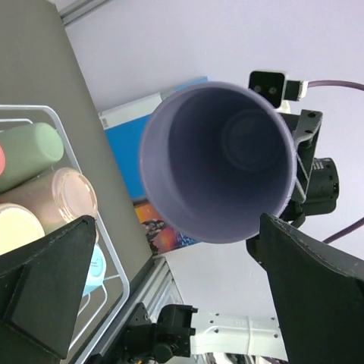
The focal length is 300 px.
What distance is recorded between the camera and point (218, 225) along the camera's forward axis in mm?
181

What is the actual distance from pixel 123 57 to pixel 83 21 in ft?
0.501

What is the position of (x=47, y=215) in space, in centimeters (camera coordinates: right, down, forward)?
(-15.8, 3.9, 34.5)

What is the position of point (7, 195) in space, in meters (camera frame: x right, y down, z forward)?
(-0.225, 0.017, 0.373)

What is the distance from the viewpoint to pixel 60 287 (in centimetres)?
10.6

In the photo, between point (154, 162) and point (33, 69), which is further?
point (33, 69)

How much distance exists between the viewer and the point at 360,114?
69.8 centimetres

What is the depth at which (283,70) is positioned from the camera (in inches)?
27.80

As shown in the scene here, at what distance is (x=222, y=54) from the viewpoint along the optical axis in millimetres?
728

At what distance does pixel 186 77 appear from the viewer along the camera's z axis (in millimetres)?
756

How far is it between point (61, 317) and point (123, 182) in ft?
2.289

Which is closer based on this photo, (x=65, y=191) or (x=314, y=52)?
(x=65, y=191)

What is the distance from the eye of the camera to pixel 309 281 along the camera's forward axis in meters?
0.092

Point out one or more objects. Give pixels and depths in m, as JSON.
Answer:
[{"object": "lavender cylindrical cup", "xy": [219, 163], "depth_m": 0.242}]

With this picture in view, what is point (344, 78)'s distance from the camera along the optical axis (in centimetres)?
68.2

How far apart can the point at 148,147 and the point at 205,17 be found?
668 mm

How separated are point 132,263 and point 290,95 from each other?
1.738ft

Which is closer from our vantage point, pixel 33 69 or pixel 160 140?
pixel 160 140
